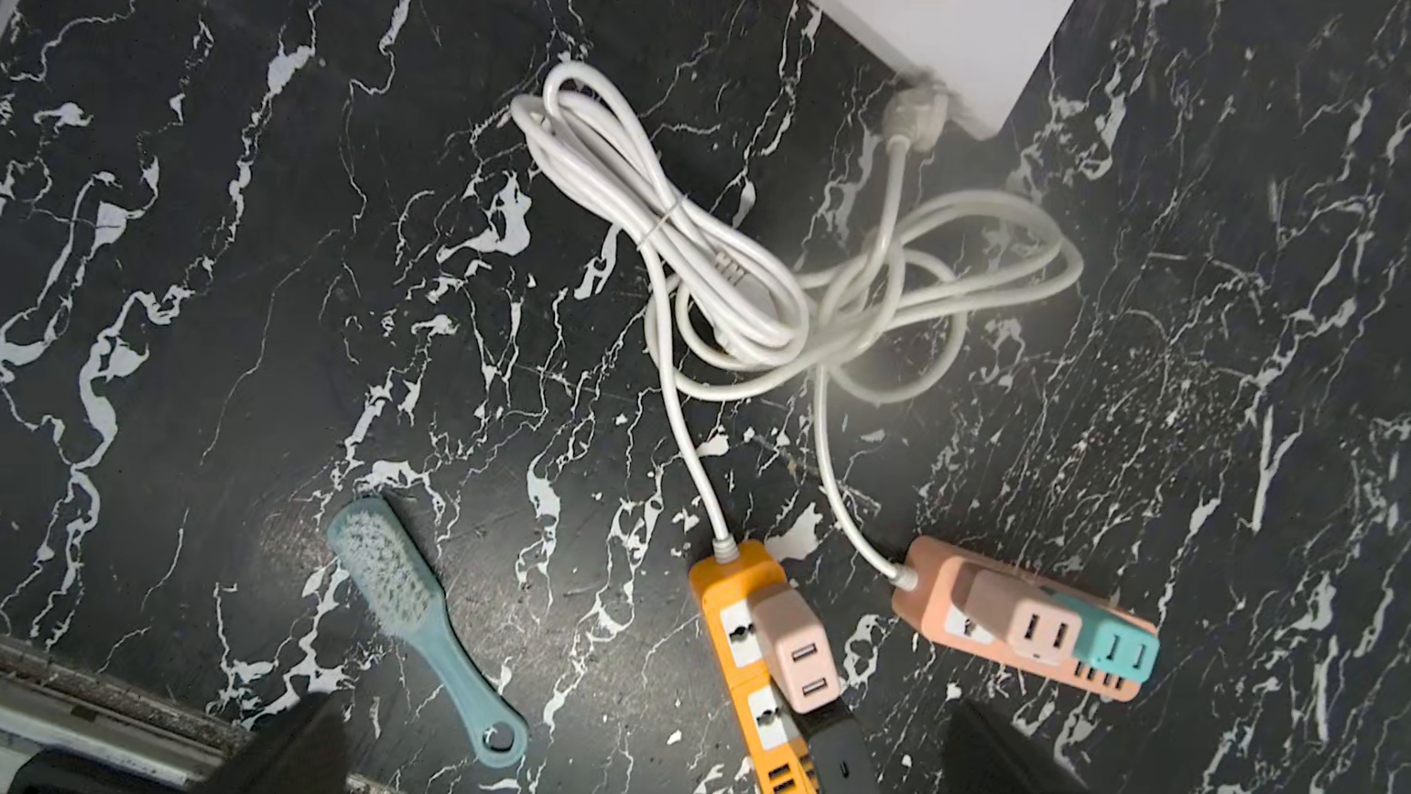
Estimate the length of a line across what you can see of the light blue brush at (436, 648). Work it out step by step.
Physical span ~ 16.7 cm
Edges: (348, 504), (508, 766)
Apparent span = sqrt((508 - 348)**2 + (766 - 504)**2) = 307 px
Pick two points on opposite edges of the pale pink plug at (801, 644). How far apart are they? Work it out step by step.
Physical span ~ 3.1 cm
Edges: (763, 657), (826, 636)
Apparent span = sqrt((826 - 763)**2 + (657 - 636)**2) = 66 px
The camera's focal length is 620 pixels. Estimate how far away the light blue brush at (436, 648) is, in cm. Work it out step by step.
Depth = focal length * physical span / apparent span = 620 * 16.7 / 307 = 33.7 cm
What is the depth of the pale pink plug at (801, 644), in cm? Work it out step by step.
Depth = focal length * physical span / apparent span = 620 * 3.1 / 66 = 29.1 cm
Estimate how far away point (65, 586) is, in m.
0.308
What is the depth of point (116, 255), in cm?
30.0
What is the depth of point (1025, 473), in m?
0.390
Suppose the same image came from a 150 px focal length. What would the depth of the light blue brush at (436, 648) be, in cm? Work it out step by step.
Depth = focal length * physical span / apparent span = 150 * 16.7 / 307 = 8.2 cm
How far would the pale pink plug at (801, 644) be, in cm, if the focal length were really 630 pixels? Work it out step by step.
Depth = focal length * physical span / apparent span = 630 * 3.1 / 66 = 29.6 cm
